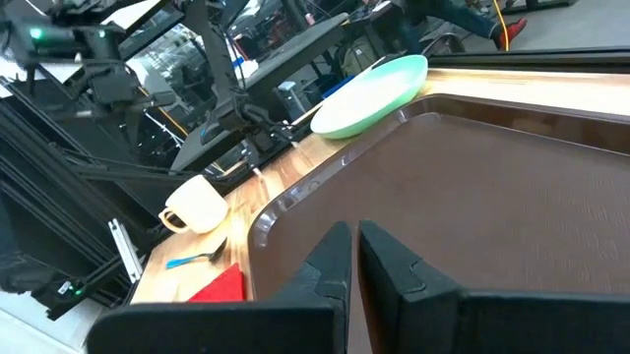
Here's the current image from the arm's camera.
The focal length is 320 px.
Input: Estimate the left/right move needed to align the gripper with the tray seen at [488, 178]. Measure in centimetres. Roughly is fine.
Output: The sideways correction needed to align the end effector with the tray seen at [488, 178] is 16 cm to the right.
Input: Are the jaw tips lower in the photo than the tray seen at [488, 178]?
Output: Yes.
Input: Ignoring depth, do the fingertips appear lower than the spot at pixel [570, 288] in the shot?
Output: No.
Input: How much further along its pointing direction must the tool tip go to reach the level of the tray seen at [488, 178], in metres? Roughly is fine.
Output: Along where the gripper points, the separation between its tips and the tray seen at [488, 178] is 0.20 m.
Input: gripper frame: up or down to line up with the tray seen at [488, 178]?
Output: To aim directly at the tray seen at [488, 178], the end effector must shift, in its own frame, down.
